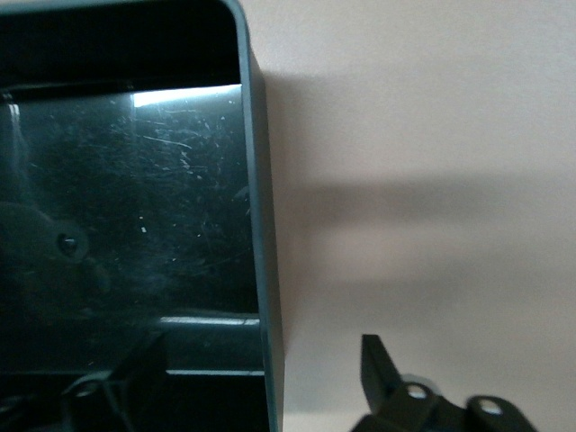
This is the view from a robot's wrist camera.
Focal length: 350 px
From the lens, pixel x=180, y=107 is about 8.9 inches away.
Between pixel x=532, y=348 and pixel x=458, y=77, the nearer to the camera turns out to be pixel x=458, y=77.
Pixel x=488, y=73 is at a depth of 8.3 inches.
The z-distance from the camera to pixel x=104, y=273 is 10.1 inches.
Pixel x=165, y=292 has a depth from the camera of 10.1 inches.
The depth at pixel x=418, y=179 is 9.0 inches.
